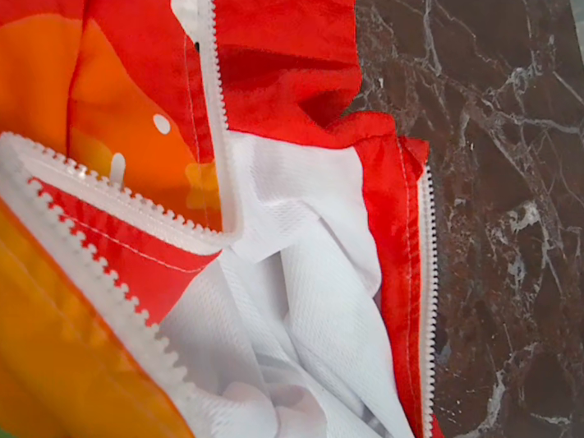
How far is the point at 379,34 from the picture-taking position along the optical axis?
1.257 feet

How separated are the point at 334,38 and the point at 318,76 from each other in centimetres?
4.4

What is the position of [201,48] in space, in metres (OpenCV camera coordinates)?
(-0.037, -0.062, 0.218)

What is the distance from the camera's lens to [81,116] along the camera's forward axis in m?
0.18

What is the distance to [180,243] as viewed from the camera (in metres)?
0.17

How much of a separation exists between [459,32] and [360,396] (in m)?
0.30

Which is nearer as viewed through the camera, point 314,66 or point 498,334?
point 314,66

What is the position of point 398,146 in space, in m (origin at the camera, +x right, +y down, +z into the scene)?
(0.049, -0.032, 0.284)

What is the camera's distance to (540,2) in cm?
57.2

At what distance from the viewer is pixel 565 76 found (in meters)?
0.58

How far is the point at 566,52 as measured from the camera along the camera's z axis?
23.42 inches

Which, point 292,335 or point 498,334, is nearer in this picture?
point 292,335

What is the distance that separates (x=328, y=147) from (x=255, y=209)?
0.05 metres

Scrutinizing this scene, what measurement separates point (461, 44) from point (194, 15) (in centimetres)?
29.4

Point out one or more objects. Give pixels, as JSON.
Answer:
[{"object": "white zipper", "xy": [105, 269]}]

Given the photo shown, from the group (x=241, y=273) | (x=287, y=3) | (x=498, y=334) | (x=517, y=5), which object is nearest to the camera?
(x=241, y=273)

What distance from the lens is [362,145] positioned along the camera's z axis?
0.897 feet

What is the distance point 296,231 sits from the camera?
241 mm
